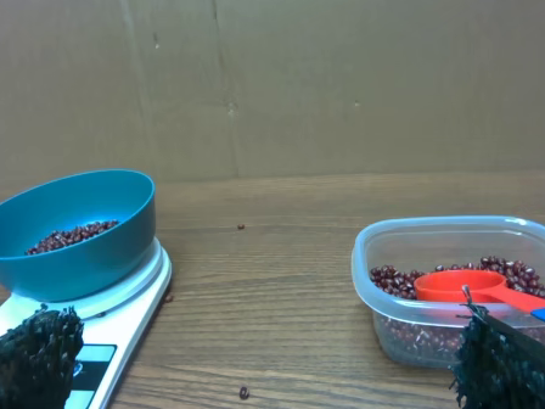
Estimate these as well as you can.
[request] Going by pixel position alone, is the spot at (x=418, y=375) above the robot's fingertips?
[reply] no
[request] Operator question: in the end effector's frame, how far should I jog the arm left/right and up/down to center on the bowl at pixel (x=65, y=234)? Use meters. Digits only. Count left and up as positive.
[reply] (0.229, -0.151)
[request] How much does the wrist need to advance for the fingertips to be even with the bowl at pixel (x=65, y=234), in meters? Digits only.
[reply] 0.293
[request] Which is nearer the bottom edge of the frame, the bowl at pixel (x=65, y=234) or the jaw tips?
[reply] the jaw tips
